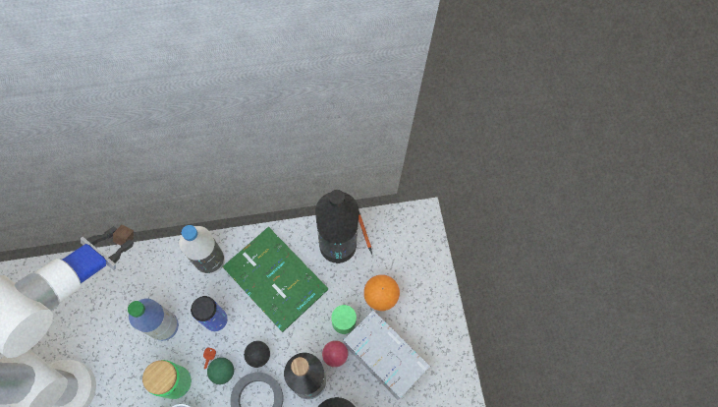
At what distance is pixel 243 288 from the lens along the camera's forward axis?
4.525 feet

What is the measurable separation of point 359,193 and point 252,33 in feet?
3.254

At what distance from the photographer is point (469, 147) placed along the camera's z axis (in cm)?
230.2

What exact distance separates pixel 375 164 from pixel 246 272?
27.70 inches

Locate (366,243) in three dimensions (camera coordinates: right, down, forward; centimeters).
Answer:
(1.9, 9.4, 143.3)

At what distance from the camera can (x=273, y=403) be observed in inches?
50.47

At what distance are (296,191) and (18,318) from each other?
1.173 metres

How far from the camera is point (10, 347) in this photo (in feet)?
3.118

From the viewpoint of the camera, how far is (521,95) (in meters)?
2.390

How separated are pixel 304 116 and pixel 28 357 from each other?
0.839 meters

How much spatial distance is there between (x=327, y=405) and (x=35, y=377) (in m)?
0.536

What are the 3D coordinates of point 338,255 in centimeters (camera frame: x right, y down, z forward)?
(-4.6, 11.6, 135.7)

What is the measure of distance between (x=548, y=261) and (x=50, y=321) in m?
1.643

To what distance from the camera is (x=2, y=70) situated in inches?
48.02

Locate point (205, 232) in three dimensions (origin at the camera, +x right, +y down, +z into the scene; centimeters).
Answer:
(-32.2, 6.1, 127.3)

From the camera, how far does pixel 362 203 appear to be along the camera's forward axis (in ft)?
7.250

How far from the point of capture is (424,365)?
1.278 meters

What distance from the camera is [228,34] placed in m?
1.234
